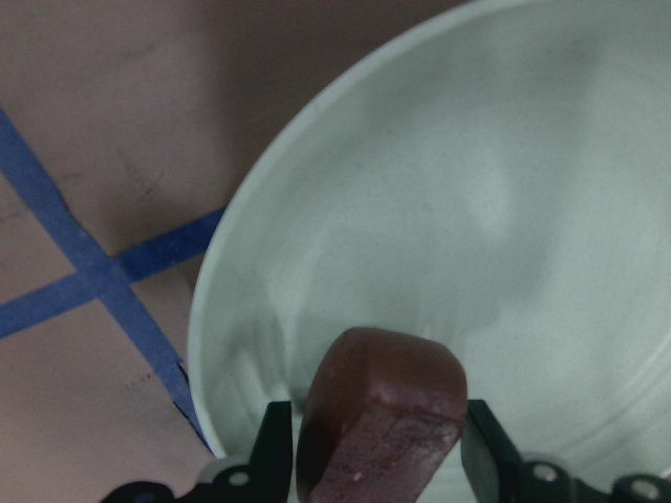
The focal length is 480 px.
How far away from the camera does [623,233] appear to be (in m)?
0.16

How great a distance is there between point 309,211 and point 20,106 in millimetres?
76

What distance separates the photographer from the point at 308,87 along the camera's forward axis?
126 mm

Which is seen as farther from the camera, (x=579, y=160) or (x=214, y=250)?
(x=579, y=160)

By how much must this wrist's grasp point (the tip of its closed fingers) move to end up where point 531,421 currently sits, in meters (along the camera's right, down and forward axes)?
(0.065, 0.011, 0.035)

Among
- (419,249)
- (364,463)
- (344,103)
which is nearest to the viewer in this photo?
(344,103)

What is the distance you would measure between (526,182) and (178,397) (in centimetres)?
13.4

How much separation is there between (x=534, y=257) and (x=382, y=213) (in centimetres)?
5.5

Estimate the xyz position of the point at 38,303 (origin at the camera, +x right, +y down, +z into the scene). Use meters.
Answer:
(-0.089, 0.016, 0.142)

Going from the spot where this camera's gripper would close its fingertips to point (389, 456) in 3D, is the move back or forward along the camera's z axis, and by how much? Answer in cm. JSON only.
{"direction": "back", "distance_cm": 3.5}

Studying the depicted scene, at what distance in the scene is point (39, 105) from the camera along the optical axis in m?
0.12

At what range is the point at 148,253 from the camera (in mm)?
140

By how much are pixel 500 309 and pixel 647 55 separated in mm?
86

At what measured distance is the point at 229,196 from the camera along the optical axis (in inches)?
5.35

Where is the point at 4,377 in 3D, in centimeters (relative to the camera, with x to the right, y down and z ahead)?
(-10.6, 4.0, 15.2)

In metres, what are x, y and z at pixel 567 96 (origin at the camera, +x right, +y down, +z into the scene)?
(0.063, -0.042, 0.133)

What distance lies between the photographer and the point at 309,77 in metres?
0.12

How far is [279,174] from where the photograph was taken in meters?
0.11

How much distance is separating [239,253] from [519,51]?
0.09 m

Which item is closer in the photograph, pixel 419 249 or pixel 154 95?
pixel 154 95

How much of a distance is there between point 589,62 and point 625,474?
16.2cm

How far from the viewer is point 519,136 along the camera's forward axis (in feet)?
0.45

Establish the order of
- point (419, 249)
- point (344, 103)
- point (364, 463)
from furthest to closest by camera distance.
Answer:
point (419, 249)
point (364, 463)
point (344, 103)

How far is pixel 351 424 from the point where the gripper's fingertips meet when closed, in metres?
0.04

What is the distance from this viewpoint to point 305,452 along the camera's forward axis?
14.0 cm

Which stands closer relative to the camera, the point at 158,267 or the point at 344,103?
the point at 344,103

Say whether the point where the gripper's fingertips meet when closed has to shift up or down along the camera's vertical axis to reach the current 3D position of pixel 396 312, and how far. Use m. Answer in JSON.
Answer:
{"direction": "up", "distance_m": 0.038}
